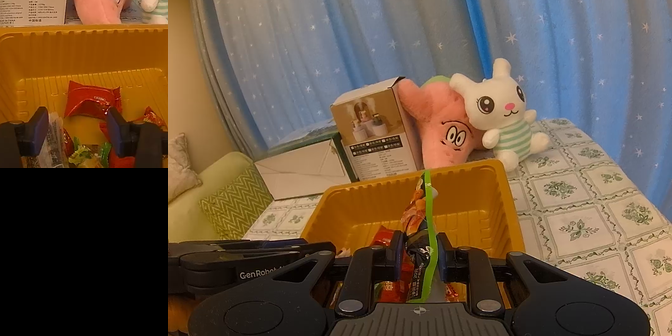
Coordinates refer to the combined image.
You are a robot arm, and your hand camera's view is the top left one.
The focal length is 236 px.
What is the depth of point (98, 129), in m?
0.260
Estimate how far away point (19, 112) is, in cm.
26.4
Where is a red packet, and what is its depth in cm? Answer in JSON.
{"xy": [92, 103], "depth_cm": 25.5}
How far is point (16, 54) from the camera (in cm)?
28.1
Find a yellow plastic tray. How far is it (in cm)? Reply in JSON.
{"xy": [85, 39], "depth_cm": 29.5}
